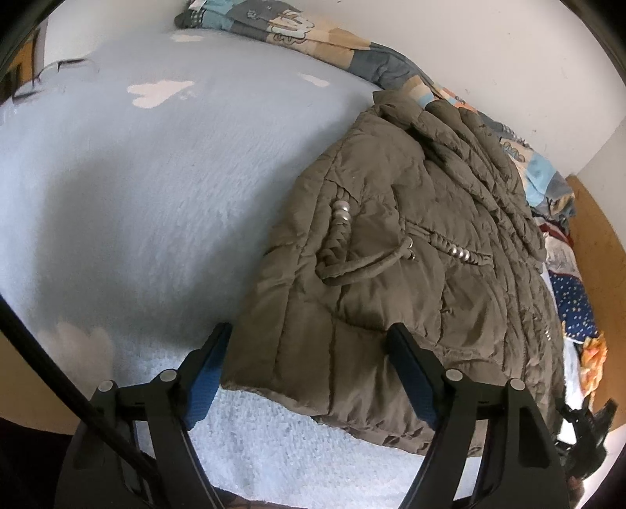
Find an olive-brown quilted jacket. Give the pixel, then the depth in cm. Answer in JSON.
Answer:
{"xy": [391, 219], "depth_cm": 16.7}

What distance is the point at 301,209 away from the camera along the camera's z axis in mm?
135

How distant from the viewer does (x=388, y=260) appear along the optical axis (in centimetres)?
12.6

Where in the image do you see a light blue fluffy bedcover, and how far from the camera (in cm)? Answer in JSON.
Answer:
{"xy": [137, 195], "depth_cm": 13.1}

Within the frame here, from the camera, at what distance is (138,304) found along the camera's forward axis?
4.12 inches

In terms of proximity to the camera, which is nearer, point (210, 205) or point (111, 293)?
point (111, 293)

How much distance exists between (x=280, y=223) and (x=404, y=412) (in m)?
0.121

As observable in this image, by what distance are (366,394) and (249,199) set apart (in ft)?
0.476

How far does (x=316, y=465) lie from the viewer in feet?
0.352

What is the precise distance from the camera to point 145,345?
0.320 feet

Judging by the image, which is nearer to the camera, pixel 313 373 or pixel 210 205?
pixel 313 373

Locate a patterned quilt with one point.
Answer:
[273, 23]

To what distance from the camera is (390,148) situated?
0.223 m

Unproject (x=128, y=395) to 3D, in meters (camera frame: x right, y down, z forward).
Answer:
(-0.064, 0.046, 0.055)

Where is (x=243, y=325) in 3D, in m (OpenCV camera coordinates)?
(-0.028, 0.026, 0.093)

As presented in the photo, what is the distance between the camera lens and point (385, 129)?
247 millimetres

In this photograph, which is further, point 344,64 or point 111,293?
point 344,64

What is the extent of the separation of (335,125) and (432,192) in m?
0.155

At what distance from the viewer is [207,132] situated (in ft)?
0.615

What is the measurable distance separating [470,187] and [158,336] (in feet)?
1.198
